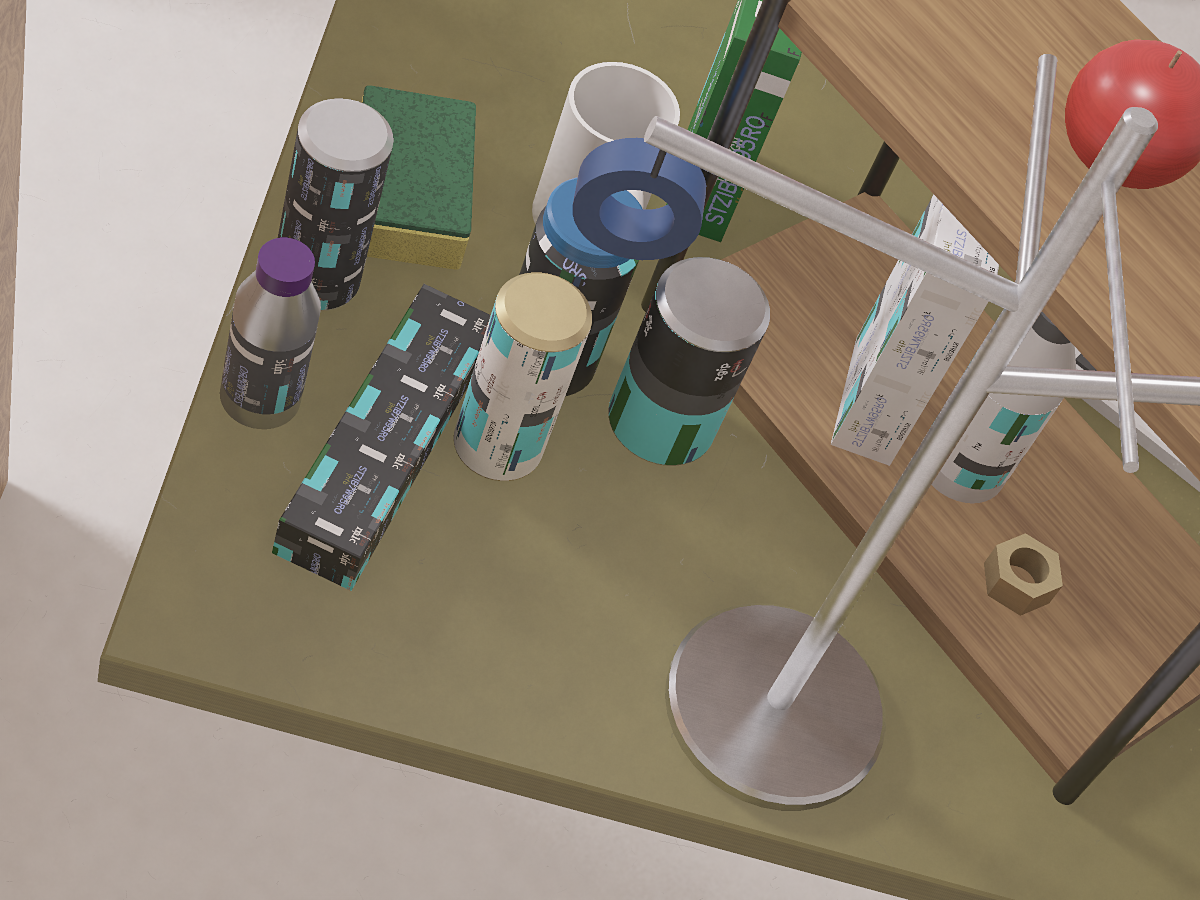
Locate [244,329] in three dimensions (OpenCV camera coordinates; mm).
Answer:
(-192, -65, 1219)

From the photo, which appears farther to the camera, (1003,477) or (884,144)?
(884,144)

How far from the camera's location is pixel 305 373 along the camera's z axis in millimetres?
1264

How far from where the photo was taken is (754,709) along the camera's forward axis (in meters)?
1.238

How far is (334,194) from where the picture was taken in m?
1.251

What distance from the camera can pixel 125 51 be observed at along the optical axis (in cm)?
262.9

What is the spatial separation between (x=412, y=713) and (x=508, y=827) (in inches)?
39.56

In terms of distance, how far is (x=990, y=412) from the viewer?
4.212ft

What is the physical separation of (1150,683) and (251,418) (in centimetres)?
51.2

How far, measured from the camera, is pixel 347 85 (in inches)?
57.00

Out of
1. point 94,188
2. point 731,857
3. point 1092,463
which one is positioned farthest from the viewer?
point 94,188

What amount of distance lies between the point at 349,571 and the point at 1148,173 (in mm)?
467

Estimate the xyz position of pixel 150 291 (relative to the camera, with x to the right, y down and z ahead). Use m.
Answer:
(-0.486, -0.172, 2.444)

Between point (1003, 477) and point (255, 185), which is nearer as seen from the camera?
point (1003, 477)

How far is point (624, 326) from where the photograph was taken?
1388mm

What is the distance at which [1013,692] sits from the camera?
1.280 m

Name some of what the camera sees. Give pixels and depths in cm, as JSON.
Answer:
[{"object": "bottle", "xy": [271, 337], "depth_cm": 121.4}, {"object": "can", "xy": [688, 360], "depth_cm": 125.0}]

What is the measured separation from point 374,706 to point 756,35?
412 millimetres
